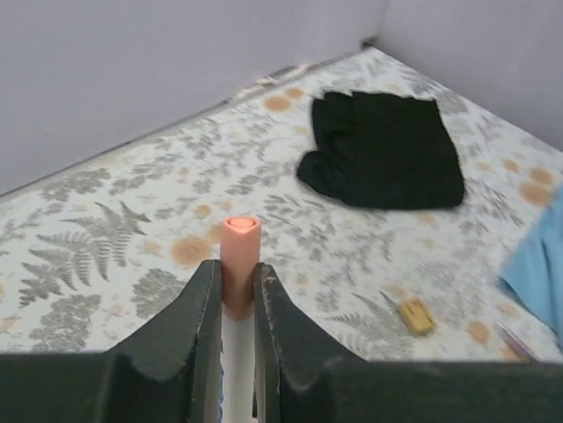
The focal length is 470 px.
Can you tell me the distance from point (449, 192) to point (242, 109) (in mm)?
297

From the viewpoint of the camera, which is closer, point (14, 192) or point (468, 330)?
point (468, 330)

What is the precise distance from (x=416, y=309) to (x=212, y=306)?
37.9cm

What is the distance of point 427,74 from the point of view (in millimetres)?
816

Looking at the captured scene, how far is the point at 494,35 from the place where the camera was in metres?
0.706

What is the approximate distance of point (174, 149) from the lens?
0.590 m

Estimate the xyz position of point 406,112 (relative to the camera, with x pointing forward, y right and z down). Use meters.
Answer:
(0.659, 0.171, -0.136)

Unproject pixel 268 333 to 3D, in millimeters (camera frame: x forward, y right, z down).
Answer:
(90, -3, 24)

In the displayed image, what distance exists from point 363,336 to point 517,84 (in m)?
0.488

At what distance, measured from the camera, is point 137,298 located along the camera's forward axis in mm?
437

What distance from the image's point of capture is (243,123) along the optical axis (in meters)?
0.641

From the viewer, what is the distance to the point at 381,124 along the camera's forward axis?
0.632 meters

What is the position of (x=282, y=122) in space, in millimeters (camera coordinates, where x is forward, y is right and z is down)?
(651, 1, -123)

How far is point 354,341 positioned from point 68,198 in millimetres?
346

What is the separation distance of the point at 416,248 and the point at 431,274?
0.116ft

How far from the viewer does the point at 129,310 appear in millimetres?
428

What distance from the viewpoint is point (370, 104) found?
0.662 metres

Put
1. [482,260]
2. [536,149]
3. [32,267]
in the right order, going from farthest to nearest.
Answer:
[536,149] > [482,260] > [32,267]

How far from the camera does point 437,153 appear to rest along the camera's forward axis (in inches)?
23.79

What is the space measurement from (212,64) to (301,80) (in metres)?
0.153

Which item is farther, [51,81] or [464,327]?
[51,81]

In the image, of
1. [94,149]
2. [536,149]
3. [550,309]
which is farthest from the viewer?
[536,149]
